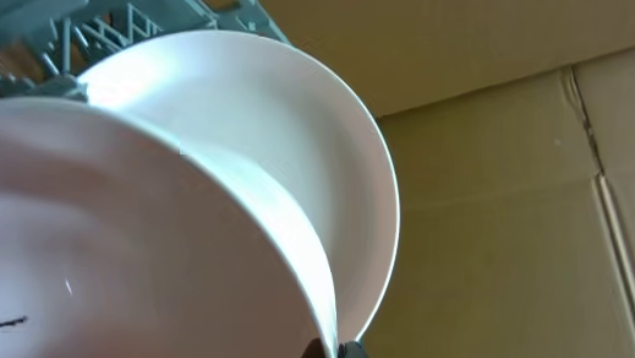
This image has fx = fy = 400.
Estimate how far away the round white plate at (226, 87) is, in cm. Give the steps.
Physical size ≈ 16.1 cm
Edge pixels: (159, 38), (393, 259)
Size in the image = √((393 − 159)² + (259 − 38)²) = 322 px
Distance = focal length × physical size ÷ size in the image = 400 × 16.1 ÷ 322 = 20.0 cm
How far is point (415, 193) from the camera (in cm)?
70.7
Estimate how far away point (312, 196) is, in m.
0.21
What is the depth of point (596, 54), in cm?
64.2
